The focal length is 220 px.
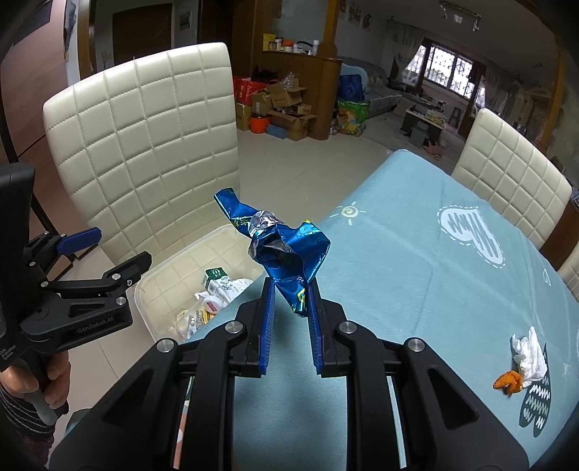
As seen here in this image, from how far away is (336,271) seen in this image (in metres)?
0.222

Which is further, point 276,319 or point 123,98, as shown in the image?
point 123,98

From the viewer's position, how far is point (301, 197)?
4.890 ft

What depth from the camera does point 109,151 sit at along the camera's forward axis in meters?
0.280

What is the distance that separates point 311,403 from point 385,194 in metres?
0.296

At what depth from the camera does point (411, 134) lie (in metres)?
2.459

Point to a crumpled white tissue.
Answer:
(530, 357)

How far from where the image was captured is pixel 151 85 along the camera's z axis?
278 mm

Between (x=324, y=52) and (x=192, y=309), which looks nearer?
(x=192, y=309)

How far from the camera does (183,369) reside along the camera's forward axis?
6.1 cm

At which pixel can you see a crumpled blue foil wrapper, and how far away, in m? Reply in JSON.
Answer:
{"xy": [286, 250], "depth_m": 0.117}

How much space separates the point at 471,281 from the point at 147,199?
584mm

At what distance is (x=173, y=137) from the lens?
0.369m

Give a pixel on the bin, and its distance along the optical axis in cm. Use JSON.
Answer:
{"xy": [145, 294], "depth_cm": 33.5}

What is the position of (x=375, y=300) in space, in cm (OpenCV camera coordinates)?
(8.5, 6.7, 20.1)

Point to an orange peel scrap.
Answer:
(508, 382)

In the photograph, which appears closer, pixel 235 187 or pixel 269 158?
pixel 235 187

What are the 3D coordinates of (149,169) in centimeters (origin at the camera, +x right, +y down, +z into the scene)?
(-27.4, -12.6, 36.7)

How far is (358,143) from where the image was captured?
86.67 inches

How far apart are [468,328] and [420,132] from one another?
9.916 ft

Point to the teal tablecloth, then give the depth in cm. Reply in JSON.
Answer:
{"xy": [416, 290], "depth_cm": 21.1}

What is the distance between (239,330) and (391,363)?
5.6 cm
